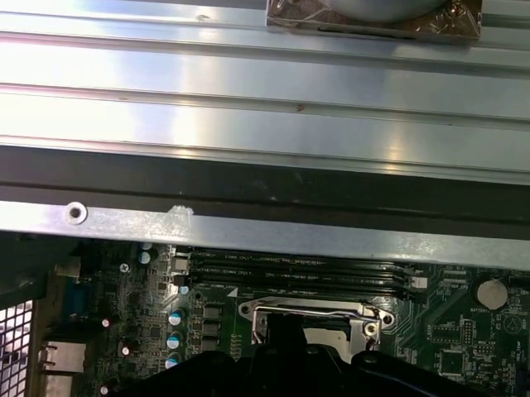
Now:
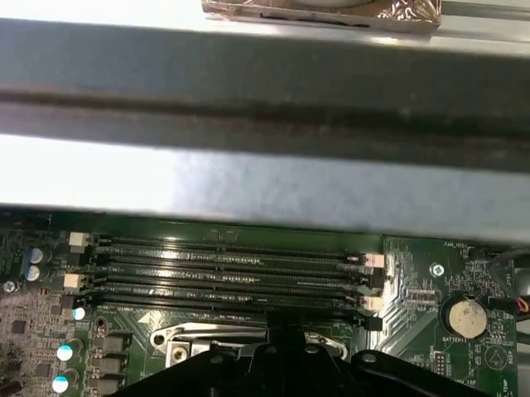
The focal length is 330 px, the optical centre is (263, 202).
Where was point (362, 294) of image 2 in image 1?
[409, 274]
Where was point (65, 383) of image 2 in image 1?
[176, 342]
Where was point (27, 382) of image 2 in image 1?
[144, 341]
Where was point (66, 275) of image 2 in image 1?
[174, 260]
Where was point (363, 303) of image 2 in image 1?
[411, 282]
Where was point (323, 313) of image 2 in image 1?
[376, 289]
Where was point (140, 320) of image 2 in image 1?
[229, 294]
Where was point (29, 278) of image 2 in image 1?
[142, 261]
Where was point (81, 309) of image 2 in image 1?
[186, 287]
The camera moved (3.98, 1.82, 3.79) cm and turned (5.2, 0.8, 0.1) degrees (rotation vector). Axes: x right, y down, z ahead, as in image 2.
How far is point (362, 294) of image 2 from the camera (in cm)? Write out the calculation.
Match in image 1: (409, 274)
Lens distortion: small
Corrected for the turn = (409, 274) rotated by (-5.2, -0.8, -0.1) degrees = (407, 305)
Disparity in x = 407 - 362 = 45 px
Pixels from centre = 407 - 263 = 144 px
Depth = (focal length × move right - pixels from centre × move ahead) / disparity = (330 × 3.98 - 144 × 3.79) / 45 = (1313.4 - 545.76) / 45 = 767.64 / 45 = 17.1 cm
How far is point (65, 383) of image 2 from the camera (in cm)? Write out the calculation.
Match in image 1: (176, 342)
Lens distortion: small
Corrected for the turn = (176, 342) rotated by (-5.2, -0.8, -0.1) degrees = (167, 380)
Disparity in x = 167 - 65 = 102 px
Pixels from centre = 167 - 263 = -96 px
Depth = (focal length × move right - pixels from centre × move ahead) / disparity = (330 × 3.98 - (-96) × 3.79) / 102 = (1313.4 - (-363.84)) / 102 = 1677.24 / 102 = 16.4 cm
